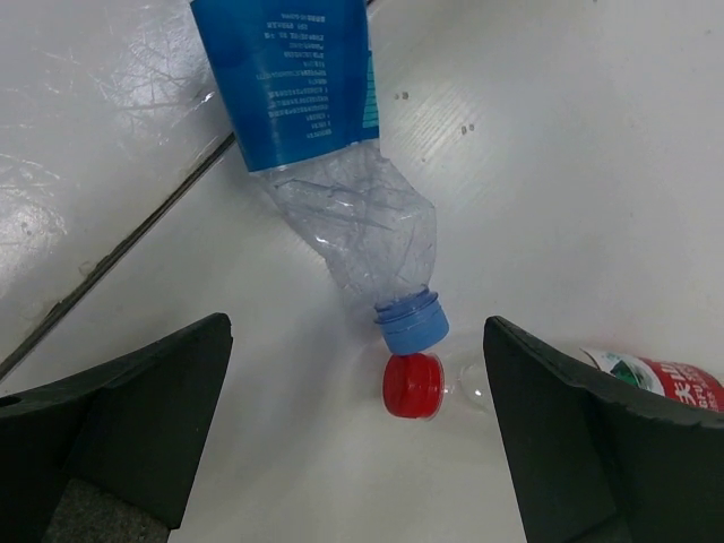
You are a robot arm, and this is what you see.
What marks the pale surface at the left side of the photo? It has fine scratches and scuffs.
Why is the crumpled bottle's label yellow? The crumpled bottle's label is blue, not yellow.
How much distance lies between the red cap at (412, 384) and the blue cap at (412, 319), point to point in centimetres? 2.9
Are the camera and the point at (231, 440) separated by more than 50 centimeters? no
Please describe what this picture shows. Two clear plastic bottles, a crumpled one with a blue label and another with a red and white label, lie on a pale surface with dark gripper fingers in front.
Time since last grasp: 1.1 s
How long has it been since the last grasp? 1.1 s
